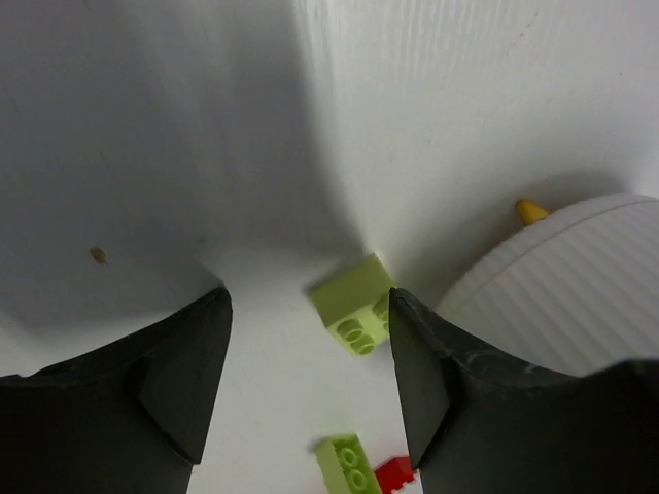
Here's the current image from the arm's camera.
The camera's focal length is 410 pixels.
Q1. Would the red lego located at [394, 473] lead if the lime-green lego located at [351, 303] and the red lego located at [394, 473] got reeled in toward the camera together?
(A) yes
(B) no
A1. B

Q2. With only the camera's flash lighting them and equally reflective surfaces, which should I tell someone will look brighter, the red lego located at [394, 473] or the lime-green lego located at [351, 303]?
(A) the lime-green lego
(B) the red lego
A2. A

Q3. Which edge of the red lego located at [394, 473], left or right as the camera sees it, should a person grab to hold it at the end nearest the gripper?
(A) right
(B) left
A3. B

